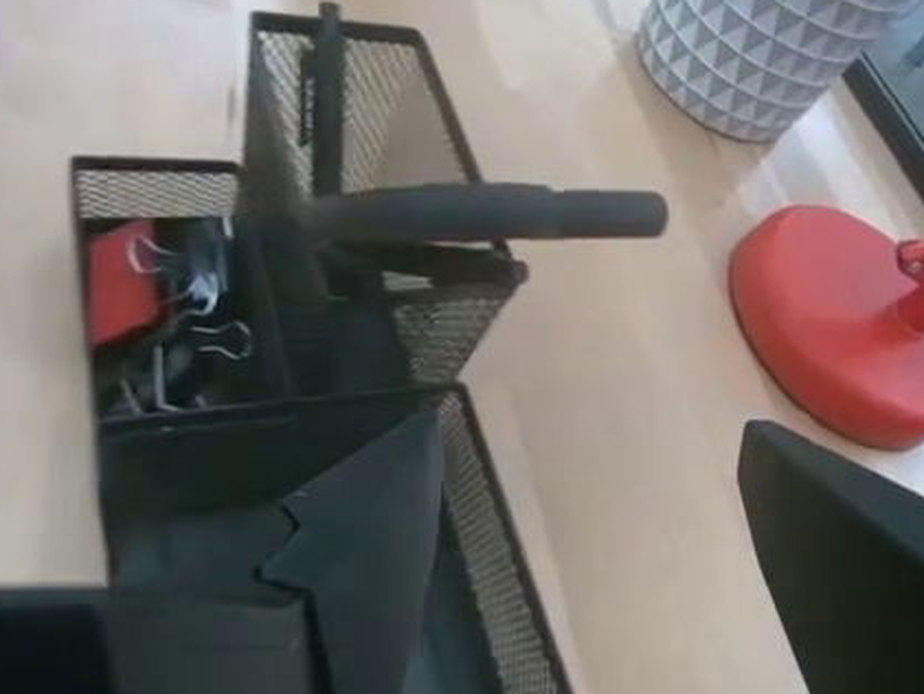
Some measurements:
To center the black pen seen at 483,216 on the gripper's axis, what sideways and vertical motion is required?
left: 1.9 centimeters, then up: 3.2 centimeters
Compute the distance along the gripper's forward axis from the finger tips to the black pen seen at 483,216.
about 3.3 centimeters
Would you say the red block seen at 117,284 is less than 10 centimeters from the gripper's fingertips?
no
